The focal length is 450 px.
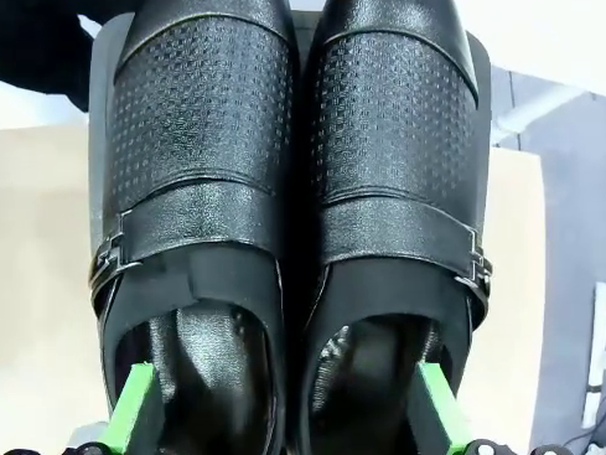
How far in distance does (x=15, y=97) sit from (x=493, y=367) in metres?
1.33

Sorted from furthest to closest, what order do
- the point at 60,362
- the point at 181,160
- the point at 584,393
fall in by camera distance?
the point at 584,393 → the point at 60,362 → the point at 181,160

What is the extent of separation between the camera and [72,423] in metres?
0.29

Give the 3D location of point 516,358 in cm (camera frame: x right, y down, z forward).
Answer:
(17.2, 10.3, 32.3)

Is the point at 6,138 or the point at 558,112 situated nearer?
the point at 6,138

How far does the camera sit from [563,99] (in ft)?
2.09

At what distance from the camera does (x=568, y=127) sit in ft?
4.16

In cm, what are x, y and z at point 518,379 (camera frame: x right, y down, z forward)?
(17.6, 12.1, 32.1)

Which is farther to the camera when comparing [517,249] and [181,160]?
[517,249]

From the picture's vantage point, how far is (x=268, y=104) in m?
0.15

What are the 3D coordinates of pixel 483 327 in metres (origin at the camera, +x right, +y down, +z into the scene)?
(0.142, 0.076, 0.325)

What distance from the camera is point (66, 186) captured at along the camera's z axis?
310mm

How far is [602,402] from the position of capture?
1199 mm

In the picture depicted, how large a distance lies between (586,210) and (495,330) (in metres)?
1.21

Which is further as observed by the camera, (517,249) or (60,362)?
(517,249)

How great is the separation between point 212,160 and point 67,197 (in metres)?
0.23

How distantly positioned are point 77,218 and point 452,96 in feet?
0.90

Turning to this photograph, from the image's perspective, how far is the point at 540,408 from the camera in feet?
3.89

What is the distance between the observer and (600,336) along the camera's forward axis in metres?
1.20

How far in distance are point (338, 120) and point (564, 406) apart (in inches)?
57.29

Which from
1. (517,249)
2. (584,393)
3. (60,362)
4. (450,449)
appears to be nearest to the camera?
(450,449)

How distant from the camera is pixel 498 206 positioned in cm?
33.6

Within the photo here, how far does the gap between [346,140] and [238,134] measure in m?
0.04
